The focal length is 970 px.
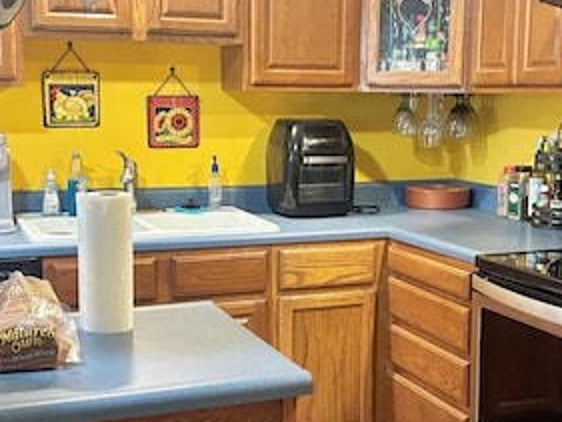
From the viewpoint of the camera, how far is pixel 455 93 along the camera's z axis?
3.67 m

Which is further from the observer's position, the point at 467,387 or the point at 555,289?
the point at 467,387

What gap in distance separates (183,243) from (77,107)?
2.72 feet

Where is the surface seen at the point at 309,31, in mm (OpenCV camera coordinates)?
(106, -671, 3651)

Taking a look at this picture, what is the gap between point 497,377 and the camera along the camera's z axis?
111 inches

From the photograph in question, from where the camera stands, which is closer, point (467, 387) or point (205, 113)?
point (467, 387)

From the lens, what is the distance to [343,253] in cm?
343

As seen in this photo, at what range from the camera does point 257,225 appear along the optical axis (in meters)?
3.49

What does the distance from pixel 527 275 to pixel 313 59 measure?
1377mm

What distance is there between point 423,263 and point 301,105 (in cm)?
103

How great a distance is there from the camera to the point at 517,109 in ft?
12.5

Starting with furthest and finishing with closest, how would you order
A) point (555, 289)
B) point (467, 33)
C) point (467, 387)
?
point (467, 33), point (467, 387), point (555, 289)

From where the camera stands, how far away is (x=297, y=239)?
3.36m

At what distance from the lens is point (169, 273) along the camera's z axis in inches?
126

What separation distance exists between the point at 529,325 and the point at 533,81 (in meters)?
0.97

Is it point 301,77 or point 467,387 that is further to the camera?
point 301,77

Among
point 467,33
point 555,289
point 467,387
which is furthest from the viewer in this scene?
point 467,33

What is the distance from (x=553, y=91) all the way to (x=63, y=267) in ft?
5.52

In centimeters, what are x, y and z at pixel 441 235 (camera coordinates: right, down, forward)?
(54, 8, 327)

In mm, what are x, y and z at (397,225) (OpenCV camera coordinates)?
(423, 52, 3513)

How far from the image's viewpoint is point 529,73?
3261 millimetres

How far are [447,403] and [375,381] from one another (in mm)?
450

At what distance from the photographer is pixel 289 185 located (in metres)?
3.69
